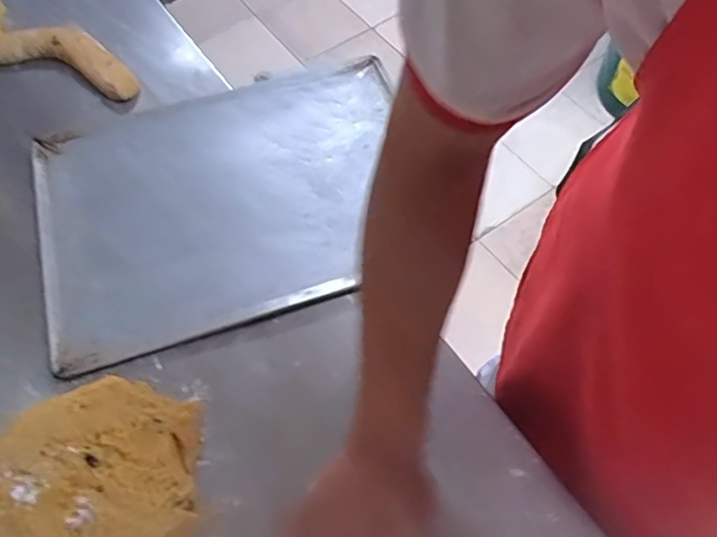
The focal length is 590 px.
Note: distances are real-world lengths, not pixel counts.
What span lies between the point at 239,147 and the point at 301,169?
82 mm

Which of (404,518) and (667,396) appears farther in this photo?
(404,518)

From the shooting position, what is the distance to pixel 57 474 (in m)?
0.495

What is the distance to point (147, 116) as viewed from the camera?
76.4 cm

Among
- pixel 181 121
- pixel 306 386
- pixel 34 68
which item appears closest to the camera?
pixel 306 386

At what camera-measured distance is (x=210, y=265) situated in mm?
652

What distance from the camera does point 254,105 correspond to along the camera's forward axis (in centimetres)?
75.0

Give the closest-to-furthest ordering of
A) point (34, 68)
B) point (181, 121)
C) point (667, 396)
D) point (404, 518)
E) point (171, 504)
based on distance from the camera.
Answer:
1. point (667, 396)
2. point (404, 518)
3. point (171, 504)
4. point (181, 121)
5. point (34, 68)

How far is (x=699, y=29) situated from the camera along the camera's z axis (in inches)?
8.97

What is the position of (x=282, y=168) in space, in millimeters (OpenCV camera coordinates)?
(-93, -122, 713)

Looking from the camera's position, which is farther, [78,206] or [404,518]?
[78,206]

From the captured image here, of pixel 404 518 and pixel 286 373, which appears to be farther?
pixel 286 373

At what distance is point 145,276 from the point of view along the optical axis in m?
0.648

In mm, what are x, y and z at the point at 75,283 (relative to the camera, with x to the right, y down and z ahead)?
(-311, 17, 645)

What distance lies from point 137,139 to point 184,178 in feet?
0.324

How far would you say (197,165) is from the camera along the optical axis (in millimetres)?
713

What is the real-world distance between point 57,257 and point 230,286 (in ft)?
0.680

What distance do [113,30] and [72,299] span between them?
59.4 centimetres

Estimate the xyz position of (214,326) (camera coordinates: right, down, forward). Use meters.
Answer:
(-0.151, 0.061, 0.613)

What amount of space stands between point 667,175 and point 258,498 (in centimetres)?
43.1

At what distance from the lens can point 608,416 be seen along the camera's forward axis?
16.78 inches

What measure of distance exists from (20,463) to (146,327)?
16.7 centimetres

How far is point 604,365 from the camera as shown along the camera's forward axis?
1.345 ft
